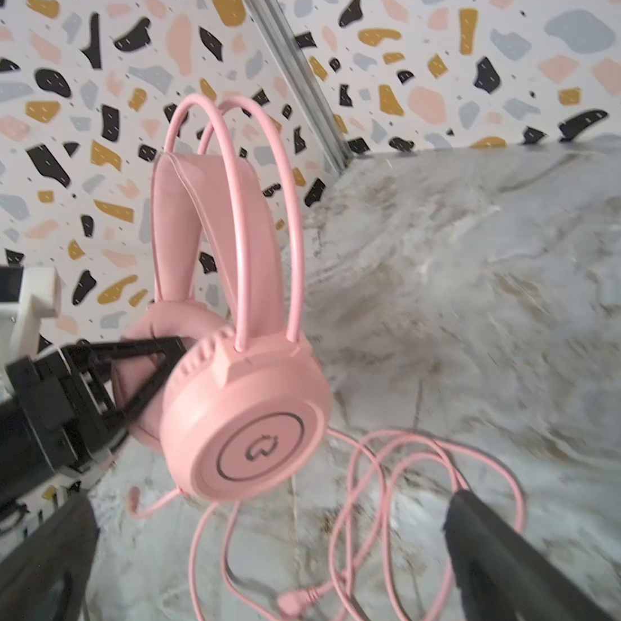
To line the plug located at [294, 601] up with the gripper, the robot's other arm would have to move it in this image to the left.
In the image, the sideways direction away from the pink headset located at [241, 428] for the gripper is right.
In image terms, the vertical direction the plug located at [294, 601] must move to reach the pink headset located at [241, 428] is up.
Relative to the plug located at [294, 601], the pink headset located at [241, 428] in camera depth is closer.
